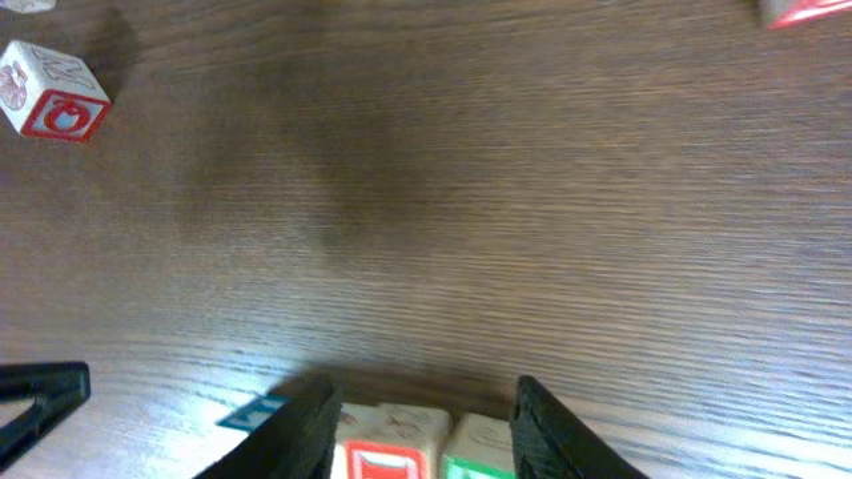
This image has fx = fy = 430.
(1) Fingertips: closer than 30 centimetres to the wooden block at (55, 104)?
(A) No (B) Yes
Solution: B
